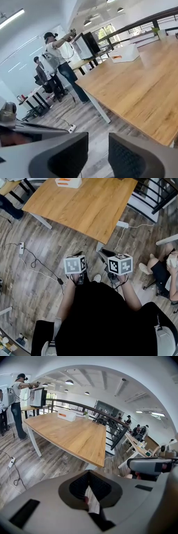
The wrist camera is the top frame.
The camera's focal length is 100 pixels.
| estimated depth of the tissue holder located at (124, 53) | 70.1 centimeters |
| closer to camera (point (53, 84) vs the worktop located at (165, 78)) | The worktop located at (165, 78) |
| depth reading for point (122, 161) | 7.6 centimeters |
